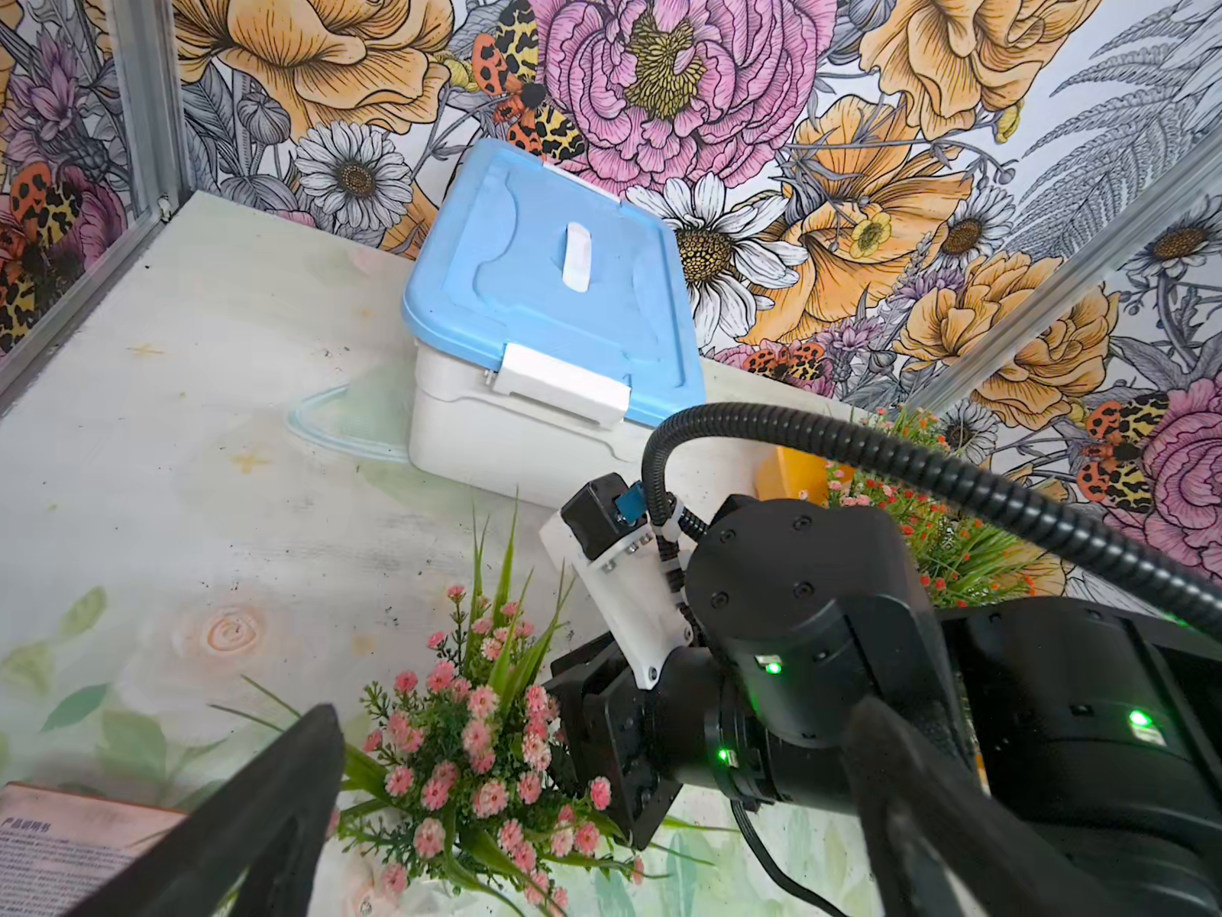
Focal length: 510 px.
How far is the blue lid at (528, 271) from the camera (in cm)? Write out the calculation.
Physical size ~ 23.1 cm
Endpoints: (432, 228), (696, 347)
Size in pixels = sqrt((696 - 432)**2 + (347 - 228)**2) = 290 px
Distance = focal length * physical size / size in pixels = 510 * 23.1 / 290 = 40.6 cm
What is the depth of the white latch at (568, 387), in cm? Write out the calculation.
Physical size ~ 9.1 cm
Endpoints: (501, 366), (628, 406)
Size in pixels = sqrt((628 - 501)**2 + (406 - 366)**2) = 133 px
Distance = focal length * physical size / size in pixels = 510 * 9.1 / 133 = 34.9 cm
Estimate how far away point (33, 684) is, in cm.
28.5
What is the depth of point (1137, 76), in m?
0.626
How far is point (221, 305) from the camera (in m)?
0.492
